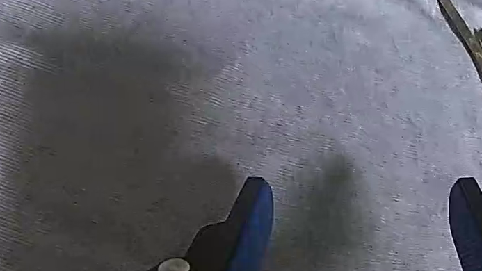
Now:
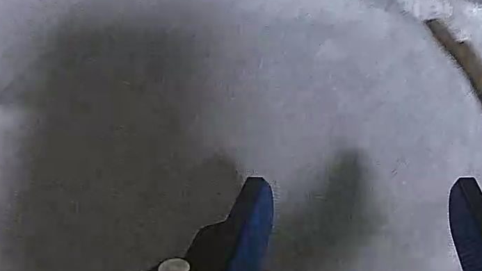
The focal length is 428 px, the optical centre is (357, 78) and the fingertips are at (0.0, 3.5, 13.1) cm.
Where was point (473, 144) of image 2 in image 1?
[475, 143]
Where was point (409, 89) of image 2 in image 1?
[422, 82]
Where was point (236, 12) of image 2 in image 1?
out of view
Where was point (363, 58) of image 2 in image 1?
[385, 49]
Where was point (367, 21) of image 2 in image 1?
[390, 16]
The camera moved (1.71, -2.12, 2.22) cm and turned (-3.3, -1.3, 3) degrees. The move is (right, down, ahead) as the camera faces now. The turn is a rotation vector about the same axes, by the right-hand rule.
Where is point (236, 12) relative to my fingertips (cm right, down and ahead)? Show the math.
Same point in image 1: out of view, so can't triangulate
Estimated depth ≈ 18.0 cm
Right of the camera ≈ -5.3 cm
Down from the camera ≈ -2.9 cm
Offset = (right, down, depth) - fingertips = (-5.3, -2.9, 18.0) - (0.0, 3.5, 13.1) = (-5.3, -6.4, 4.9) cm
Would the fingertips close on that exact spot? no
